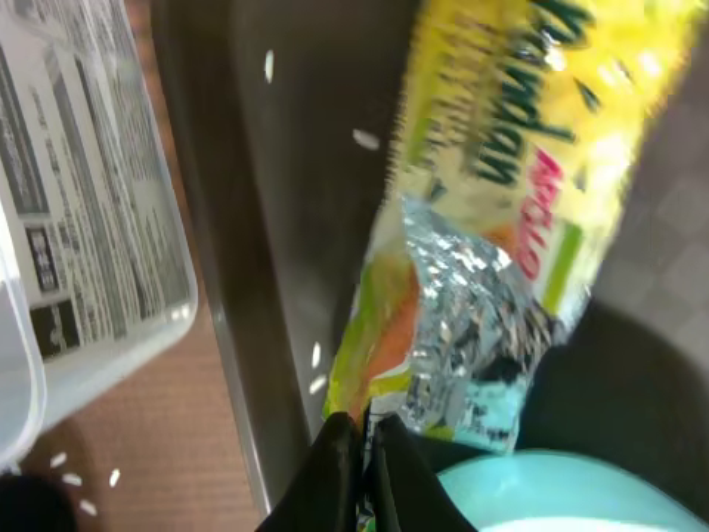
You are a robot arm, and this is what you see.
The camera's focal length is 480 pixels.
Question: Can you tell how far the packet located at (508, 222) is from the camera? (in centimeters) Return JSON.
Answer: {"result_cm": 9.5}

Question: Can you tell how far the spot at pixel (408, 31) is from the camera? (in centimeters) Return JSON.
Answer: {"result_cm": 12.1}

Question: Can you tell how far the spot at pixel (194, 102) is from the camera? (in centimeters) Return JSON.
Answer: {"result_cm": 13.2}

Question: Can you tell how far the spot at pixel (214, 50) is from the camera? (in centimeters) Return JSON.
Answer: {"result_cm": 13.0}

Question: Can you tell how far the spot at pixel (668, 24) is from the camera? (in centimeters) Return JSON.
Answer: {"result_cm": 8.6}

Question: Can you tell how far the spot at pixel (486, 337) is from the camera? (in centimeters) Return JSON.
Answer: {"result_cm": 9.8}

